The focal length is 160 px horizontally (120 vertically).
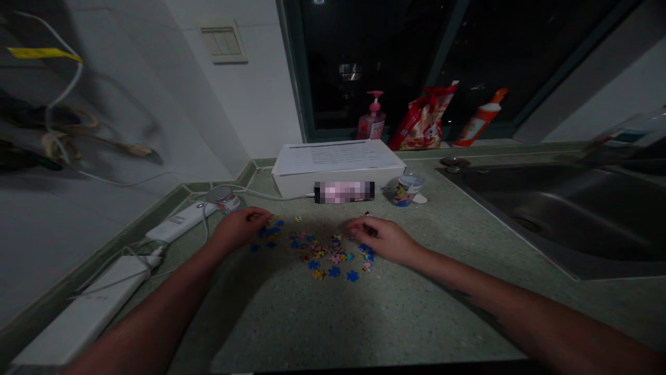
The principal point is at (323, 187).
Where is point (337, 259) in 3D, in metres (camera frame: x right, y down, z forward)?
(0.028, 0.195, 0.327)

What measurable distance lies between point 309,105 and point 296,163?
365mm

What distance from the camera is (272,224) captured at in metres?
0.412

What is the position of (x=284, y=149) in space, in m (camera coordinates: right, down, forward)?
(-0.131, -0.163, 0.528)

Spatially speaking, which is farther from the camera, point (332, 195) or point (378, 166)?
point (332, 195)

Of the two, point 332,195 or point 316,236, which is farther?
point 332,195

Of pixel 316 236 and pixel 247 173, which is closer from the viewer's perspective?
pixel 316 236

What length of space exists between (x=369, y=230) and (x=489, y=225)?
296 millimetres

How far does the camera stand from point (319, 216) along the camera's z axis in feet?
1.403

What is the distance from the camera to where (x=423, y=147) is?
0.594 metres

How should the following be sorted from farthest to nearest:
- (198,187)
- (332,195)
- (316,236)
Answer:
(198,187), (332,195), (316,236)

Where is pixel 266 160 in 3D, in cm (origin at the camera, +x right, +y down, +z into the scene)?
(-24.3, -14.5, 67.9)

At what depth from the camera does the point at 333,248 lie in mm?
347

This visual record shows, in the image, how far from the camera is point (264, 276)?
12.08 inches

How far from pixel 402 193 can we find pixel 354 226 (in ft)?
0.579

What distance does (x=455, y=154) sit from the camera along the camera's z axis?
655mm

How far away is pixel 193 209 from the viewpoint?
441 millimetres

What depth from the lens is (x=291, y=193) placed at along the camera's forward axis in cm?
47.7

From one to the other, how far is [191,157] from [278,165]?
0.224 metres

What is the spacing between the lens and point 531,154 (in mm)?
649

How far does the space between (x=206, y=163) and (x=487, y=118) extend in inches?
35.95

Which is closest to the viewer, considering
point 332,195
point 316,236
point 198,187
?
point 316,236

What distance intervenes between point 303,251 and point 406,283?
0.205 meters
